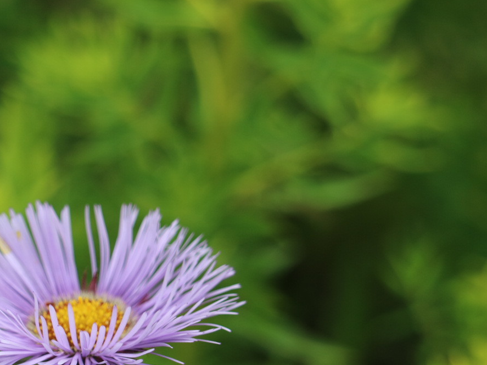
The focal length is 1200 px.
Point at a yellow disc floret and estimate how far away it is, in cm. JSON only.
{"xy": [82, 314], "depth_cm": 14.2}
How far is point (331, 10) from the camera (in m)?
0.198
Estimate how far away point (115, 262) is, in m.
0.147
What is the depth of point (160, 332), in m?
0.126
